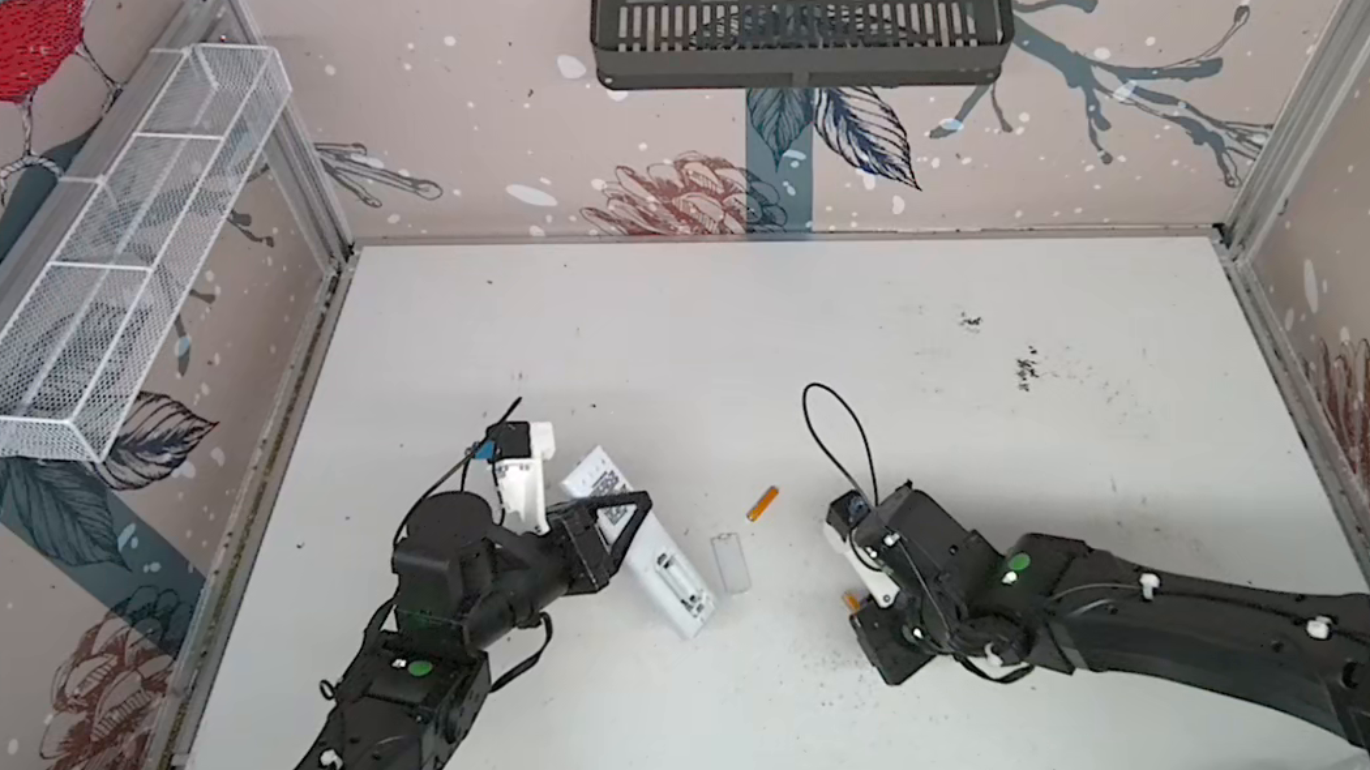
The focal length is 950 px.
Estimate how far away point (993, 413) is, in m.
1.07
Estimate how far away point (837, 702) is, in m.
0.86
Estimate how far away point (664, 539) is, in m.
0.82
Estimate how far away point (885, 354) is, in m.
1.12
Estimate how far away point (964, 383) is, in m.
1.10
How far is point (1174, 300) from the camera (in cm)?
118.3
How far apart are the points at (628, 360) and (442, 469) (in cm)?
51.2
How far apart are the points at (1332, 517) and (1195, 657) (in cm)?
57.3
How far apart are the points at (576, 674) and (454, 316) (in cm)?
49.6
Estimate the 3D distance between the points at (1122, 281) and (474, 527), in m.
0.88
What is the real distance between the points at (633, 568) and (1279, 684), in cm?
48.8
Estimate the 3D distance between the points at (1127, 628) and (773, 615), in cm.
42.1
